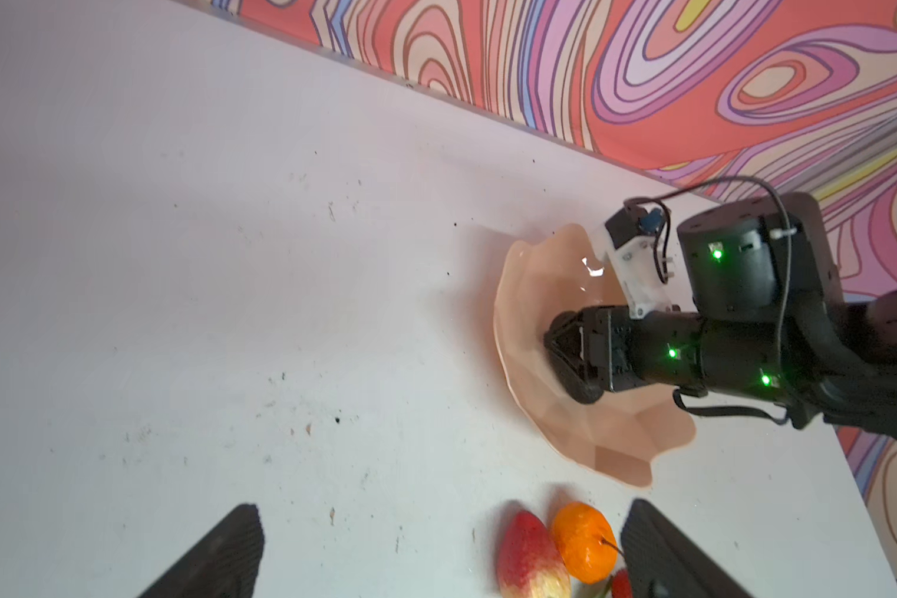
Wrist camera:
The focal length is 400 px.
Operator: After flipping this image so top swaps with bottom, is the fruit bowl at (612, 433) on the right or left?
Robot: Right
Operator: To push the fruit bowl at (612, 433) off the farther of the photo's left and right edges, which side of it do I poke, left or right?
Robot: Right
